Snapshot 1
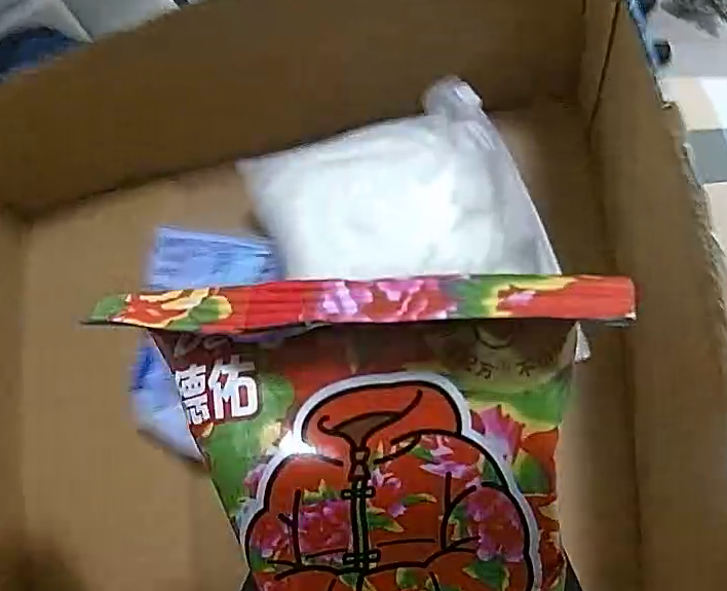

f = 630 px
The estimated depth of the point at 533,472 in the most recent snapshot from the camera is 8.1 centimetres.
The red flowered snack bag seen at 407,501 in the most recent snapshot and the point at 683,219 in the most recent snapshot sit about 12.7 centimetres from each other.
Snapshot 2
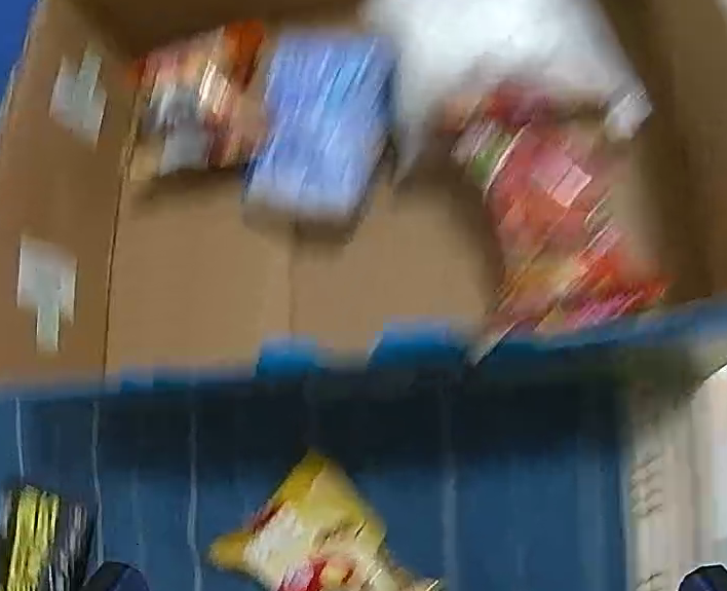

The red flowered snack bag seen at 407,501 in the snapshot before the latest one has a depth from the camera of 8.3 centimetres.
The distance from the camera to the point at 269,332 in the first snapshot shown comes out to 8.2 centimetres.
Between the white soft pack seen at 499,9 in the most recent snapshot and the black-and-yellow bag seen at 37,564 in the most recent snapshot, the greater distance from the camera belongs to the black-and-yellow bag.
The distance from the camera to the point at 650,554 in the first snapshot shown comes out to 20.7 centimetres.
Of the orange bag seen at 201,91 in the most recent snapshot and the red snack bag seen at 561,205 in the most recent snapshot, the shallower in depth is the red snack bag.
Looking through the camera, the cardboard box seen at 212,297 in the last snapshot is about 33.4 centimetres away.
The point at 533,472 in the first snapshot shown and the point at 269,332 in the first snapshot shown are 4.0 centimetres apart.
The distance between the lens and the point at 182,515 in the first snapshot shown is 27.4 centimetres.
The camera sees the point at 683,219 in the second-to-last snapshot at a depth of 16.4 centimetres.
